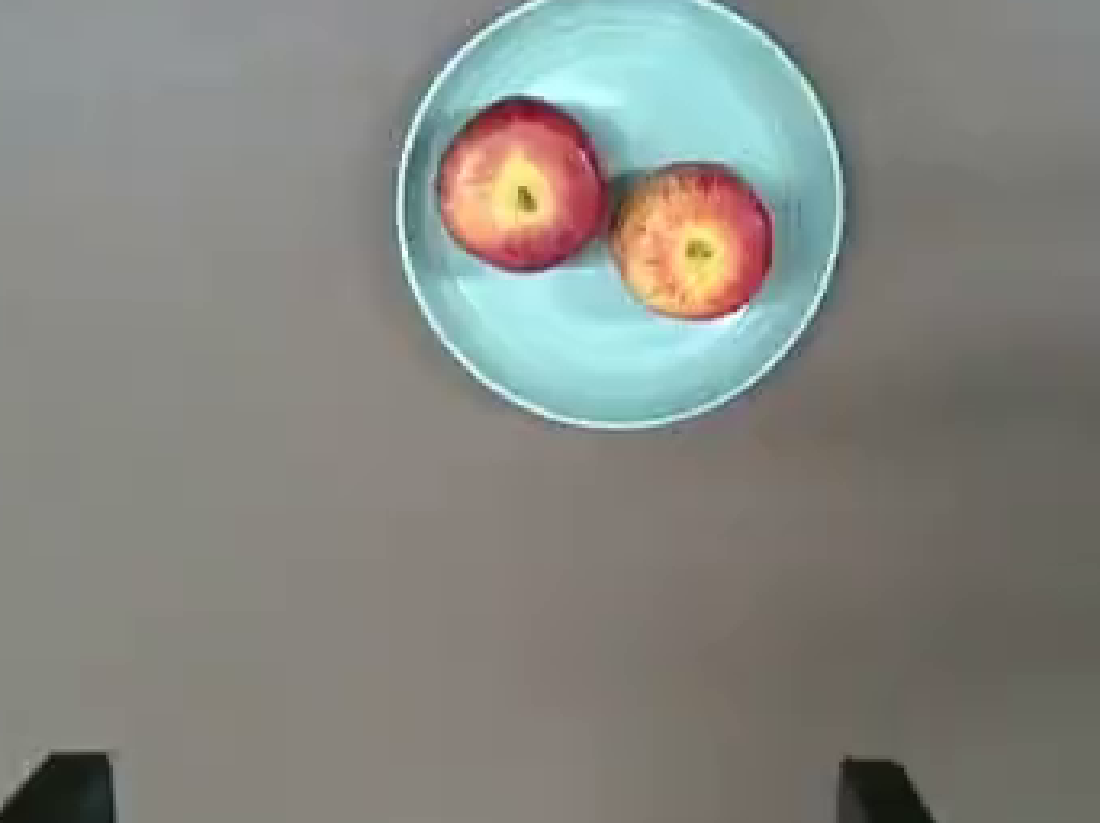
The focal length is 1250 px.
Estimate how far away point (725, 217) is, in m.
0.52
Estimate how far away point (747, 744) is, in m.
0.64
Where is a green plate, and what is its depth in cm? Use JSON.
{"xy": [660, 69], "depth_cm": 56.4}
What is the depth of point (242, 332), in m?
0.60
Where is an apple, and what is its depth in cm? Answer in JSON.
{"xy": [519, 178], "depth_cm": 51.0}
